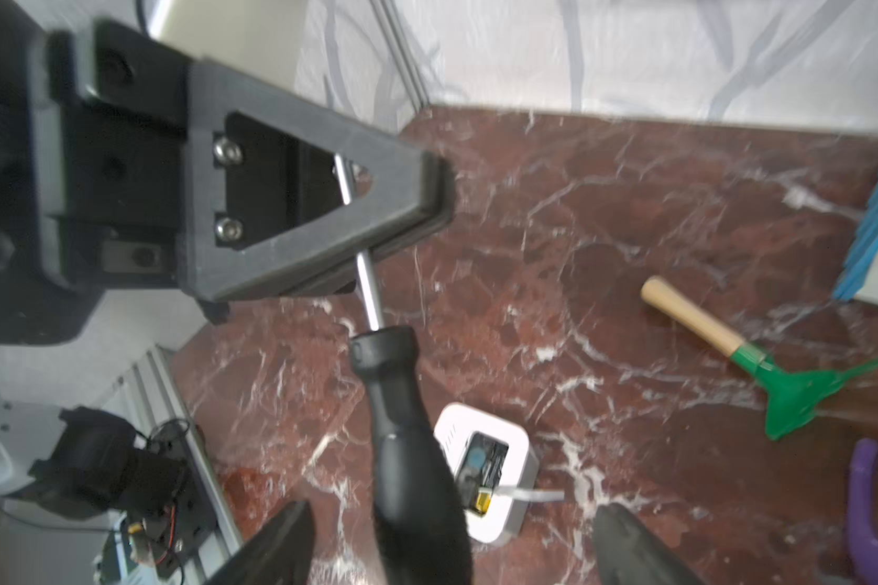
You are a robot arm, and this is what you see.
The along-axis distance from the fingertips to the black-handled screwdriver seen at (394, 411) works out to 1 cm.
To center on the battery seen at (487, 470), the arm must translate right.
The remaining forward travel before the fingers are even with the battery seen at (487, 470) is 15 cm.
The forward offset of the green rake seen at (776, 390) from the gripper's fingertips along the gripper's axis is 16 cm.
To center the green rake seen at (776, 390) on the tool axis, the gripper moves 25 cm to the right and 8 cm down.
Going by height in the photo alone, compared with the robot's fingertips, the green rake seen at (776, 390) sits higher.
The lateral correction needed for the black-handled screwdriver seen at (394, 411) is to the left.
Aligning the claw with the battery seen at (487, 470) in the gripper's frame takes 3 cm to the right and 15 cm down.
